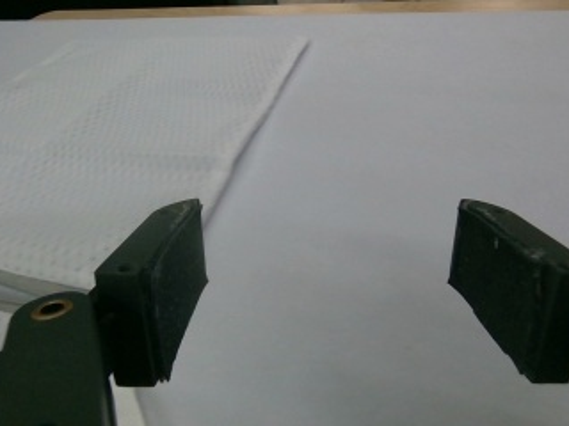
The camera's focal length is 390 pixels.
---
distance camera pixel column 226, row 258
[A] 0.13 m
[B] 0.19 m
[B]
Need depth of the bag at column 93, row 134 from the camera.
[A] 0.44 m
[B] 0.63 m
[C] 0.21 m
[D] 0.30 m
[D]
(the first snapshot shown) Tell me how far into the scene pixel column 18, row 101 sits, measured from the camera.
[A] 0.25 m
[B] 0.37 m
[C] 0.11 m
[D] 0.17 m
[B]
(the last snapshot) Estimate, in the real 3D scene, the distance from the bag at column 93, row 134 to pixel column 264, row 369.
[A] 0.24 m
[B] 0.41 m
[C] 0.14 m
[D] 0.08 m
[A]
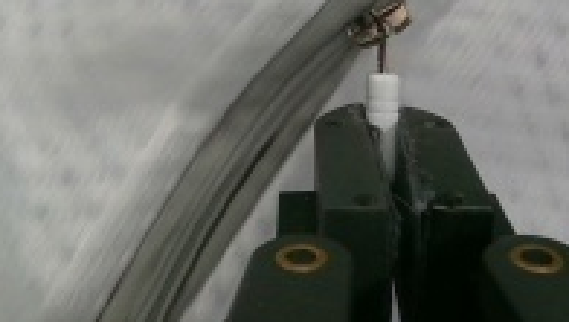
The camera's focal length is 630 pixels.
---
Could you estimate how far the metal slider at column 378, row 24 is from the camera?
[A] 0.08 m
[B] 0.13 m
[B]
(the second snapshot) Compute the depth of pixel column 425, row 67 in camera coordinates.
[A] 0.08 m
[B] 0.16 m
[B]
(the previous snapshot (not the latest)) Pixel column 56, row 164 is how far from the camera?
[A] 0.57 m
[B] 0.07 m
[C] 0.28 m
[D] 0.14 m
[C]
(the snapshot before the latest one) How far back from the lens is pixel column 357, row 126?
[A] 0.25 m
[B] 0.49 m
[A]
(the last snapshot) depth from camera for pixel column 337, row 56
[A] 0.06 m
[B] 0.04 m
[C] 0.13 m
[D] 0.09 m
[C]
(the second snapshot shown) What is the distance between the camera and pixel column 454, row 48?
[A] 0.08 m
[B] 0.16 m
[B]
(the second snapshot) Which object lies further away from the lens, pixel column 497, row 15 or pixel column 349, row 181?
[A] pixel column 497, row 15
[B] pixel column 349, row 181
[A]
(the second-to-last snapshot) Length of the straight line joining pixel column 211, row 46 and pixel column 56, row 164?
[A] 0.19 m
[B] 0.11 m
[A]
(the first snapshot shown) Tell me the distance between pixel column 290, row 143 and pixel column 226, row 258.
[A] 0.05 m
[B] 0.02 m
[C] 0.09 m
[C]
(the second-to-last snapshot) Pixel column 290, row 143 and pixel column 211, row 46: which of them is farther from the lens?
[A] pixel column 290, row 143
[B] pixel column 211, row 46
[B]
